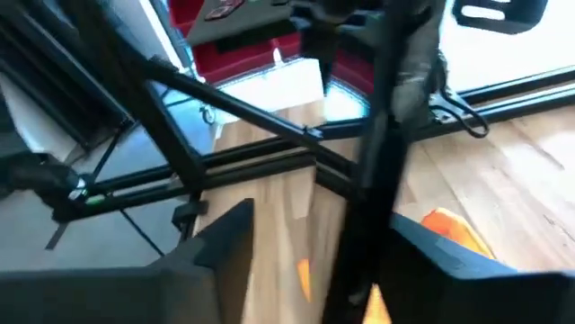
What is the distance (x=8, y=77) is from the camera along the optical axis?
184.8 cm

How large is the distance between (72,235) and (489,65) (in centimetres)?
206.1

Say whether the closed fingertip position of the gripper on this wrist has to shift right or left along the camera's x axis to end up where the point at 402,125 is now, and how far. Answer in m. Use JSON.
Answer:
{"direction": "right", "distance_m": 0.019}

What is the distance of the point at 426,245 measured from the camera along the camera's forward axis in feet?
0.229

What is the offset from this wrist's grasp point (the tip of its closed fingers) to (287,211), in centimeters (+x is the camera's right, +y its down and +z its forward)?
(-1.2, 5.2, 30.7)

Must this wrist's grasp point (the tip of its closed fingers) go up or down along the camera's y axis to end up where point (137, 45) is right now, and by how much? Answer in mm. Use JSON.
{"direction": "up", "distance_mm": 156}

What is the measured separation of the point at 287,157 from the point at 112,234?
1.518m

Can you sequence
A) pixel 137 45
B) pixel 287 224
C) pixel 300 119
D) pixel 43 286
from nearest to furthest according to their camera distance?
pixel 43 286 < pixel 137 45 < pixel 287 224 < pixel 300 119

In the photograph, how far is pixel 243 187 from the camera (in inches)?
18.72

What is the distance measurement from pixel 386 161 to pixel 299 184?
375mm

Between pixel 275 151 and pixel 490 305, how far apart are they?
0.464 meters

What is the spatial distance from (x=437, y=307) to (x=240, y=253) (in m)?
0.049

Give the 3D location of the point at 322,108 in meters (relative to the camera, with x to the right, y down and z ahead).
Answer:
(0.068, -0.108, 0.582)

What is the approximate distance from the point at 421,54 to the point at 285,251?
1.082ft

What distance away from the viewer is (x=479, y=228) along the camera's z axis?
327 millimetres

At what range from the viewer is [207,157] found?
0.527 m

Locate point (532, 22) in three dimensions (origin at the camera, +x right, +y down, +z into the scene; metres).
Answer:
(0.114, -0.066, 0.135)

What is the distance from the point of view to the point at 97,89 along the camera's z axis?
211.8 cm

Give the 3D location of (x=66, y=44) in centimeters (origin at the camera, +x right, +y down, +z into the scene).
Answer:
(-149.8, -79.2, 193.4)

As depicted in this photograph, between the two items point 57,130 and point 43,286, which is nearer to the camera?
point 43,286

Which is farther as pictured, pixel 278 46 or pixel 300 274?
pixel 278 46

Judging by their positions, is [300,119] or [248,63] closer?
[300,119]

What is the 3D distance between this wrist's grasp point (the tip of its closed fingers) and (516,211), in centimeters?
33.4

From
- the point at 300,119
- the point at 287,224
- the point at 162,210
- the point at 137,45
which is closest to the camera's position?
the point at 137,45

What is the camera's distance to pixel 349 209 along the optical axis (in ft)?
0.261

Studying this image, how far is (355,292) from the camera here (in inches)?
3.42

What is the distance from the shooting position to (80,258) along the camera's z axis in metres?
1.507
